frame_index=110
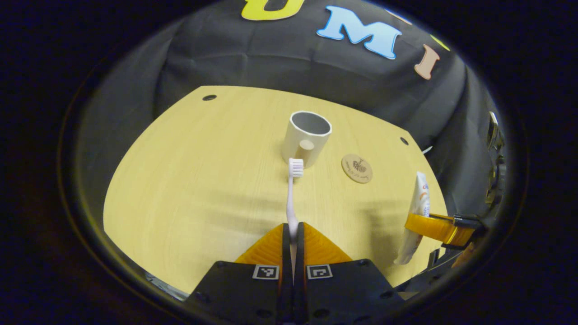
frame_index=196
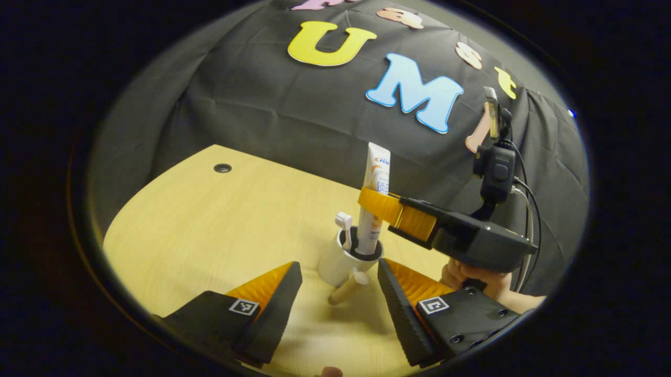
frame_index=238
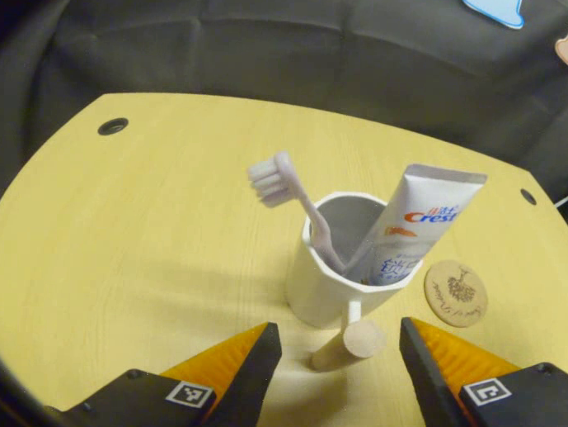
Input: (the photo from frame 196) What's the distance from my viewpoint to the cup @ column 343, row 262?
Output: About 220 mm
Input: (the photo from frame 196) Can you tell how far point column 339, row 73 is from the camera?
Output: About 452 mm
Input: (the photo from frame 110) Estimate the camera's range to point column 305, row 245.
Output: About 96 mm
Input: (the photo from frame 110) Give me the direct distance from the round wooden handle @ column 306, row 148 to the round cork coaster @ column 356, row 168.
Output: About 179 mm
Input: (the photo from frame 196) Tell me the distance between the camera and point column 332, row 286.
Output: About 253 mm
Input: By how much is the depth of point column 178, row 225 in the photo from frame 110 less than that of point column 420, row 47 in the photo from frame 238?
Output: 202 mm
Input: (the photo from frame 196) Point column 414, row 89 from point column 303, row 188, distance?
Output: About 627 mm
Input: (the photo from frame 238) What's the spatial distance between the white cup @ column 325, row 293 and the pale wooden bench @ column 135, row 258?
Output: About 185 mm
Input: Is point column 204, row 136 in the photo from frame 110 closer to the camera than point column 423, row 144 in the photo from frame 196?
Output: Yes
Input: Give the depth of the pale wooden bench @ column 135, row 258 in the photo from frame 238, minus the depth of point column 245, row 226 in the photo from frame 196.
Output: -75 mm
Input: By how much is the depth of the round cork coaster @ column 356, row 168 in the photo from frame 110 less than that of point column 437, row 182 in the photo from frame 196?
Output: 405 mm
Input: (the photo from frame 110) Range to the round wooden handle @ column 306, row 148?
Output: About 219 mm
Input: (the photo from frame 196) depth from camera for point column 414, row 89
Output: About 500 mm
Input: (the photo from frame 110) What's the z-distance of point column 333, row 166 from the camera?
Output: About 318 mm
